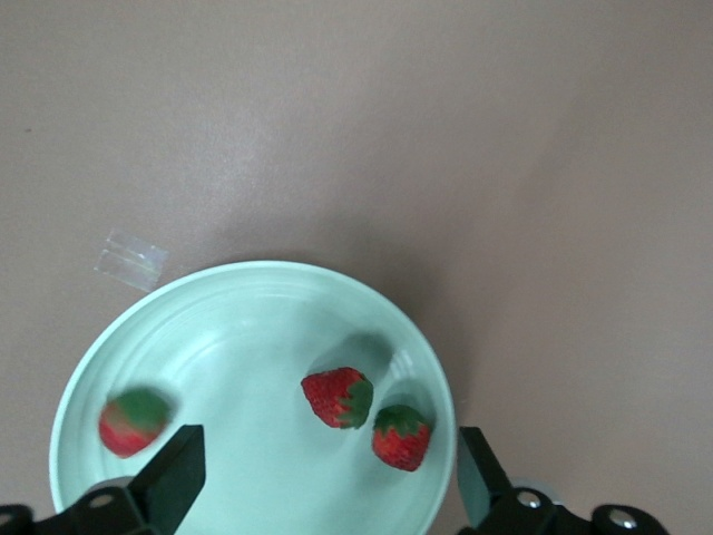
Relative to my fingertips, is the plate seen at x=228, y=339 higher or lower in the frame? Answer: Higher
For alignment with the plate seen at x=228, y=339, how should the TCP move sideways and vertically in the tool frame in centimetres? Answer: 5.9 centimetres left / 2.1 centimetres up
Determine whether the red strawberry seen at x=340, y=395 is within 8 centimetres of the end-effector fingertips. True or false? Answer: True
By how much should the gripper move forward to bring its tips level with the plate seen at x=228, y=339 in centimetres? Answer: 6.7 centimetres
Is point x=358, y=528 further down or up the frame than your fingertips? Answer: Down
